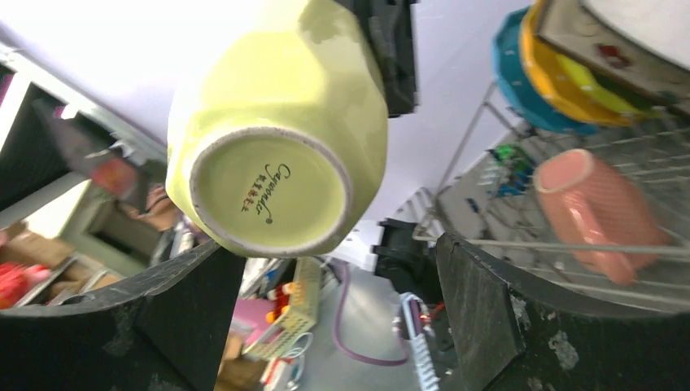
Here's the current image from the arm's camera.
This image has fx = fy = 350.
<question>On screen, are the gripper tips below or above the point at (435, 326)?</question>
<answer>above</answer>
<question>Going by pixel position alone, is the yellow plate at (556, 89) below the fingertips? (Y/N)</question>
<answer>N</answer>
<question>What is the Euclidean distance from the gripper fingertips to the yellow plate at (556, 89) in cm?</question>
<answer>36.7 centimetres</answer>
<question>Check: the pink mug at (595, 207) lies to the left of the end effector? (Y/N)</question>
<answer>N</answer>
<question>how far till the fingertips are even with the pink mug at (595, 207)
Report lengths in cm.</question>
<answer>10.1 centimetres</answer>
